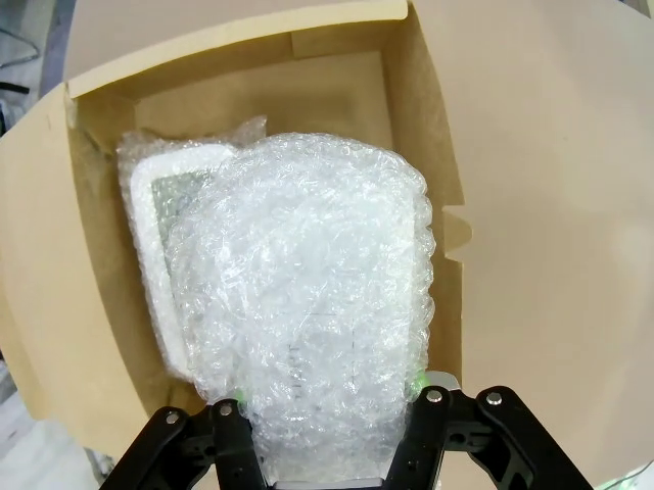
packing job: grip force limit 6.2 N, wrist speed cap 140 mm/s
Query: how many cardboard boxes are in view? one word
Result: One
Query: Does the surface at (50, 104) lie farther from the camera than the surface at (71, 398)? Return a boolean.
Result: False
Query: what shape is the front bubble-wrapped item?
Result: roughly rectangular with rounded corners
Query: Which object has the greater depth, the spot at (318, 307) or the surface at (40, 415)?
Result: surface at (40, 415)
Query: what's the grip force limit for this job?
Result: 6.2 N
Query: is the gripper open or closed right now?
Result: The gripper is open, with its jaws spread wide apart.
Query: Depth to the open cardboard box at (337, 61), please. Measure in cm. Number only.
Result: 23.2
